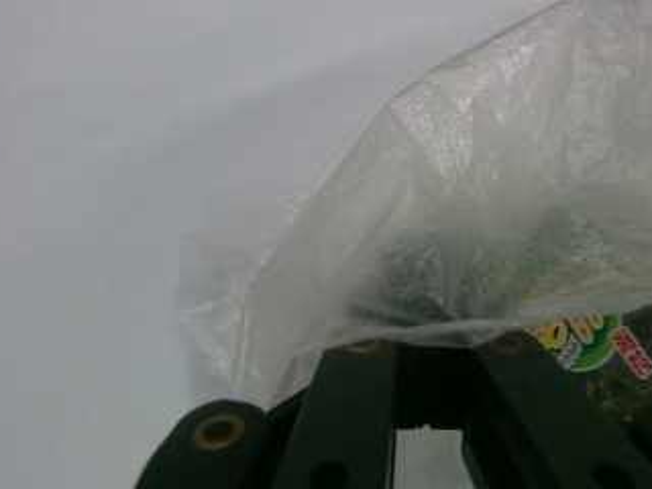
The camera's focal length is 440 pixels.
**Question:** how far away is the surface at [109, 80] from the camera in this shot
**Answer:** 20.7 cm

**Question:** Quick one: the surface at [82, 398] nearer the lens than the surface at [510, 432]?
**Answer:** nope

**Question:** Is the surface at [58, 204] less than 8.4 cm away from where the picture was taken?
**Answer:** nope

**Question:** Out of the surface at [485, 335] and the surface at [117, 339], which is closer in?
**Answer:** the surface at [485, 335]

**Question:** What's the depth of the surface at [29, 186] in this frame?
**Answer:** 19.0 cm

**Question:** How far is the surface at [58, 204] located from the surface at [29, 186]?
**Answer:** 1.4 cm

